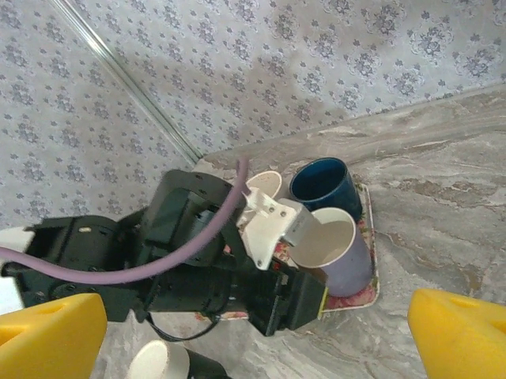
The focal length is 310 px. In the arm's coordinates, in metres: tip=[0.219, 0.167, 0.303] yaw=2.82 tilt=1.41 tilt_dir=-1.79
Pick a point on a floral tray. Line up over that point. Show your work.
Floral tray: at (363, 298)
Where the gripper would land: below the picture
Offset right in the picture ≈ -0.021 m
Offset up in the picture ≈ 0.172 m
Picture right, in the arm's axes = (cos(yaw), sin(yaw)) = (cos(2.82), sin(2.82)) = (-0.949, 0.316)
Picture up, in the arm's axes = (-sin(yaw), cos(yaw)) = (-0.316, -0.949)
Move = offset right × picture right + offset up × picture up = -0.021 × (-0.949, 0.316) + 0.172 × (-0.316, -0.949) = (-0.034, -0.170) m
Target = tip + move = (0.219, 0.167) + (-0.034, -0.170) = (0.185, -0.003) m
Length of the move = √((-0.034)² + (-0.170)²) = 0.173 m
Lined up before moving (within 0.02 m)? 0.173 ≥ 0.02, so no
